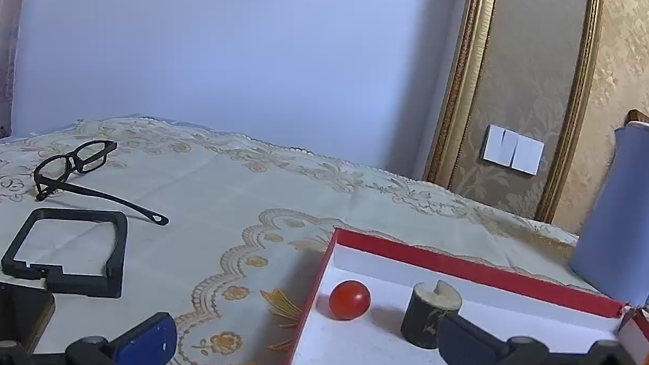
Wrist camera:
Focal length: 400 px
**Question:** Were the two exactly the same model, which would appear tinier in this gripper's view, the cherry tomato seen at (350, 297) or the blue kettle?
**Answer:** The blue kettle

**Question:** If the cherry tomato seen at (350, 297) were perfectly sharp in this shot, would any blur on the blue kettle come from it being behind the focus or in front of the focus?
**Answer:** Behind the focus

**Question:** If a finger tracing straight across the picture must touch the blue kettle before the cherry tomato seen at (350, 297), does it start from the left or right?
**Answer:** Right

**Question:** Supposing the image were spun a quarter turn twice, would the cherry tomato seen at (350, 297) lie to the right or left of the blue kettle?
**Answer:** Right

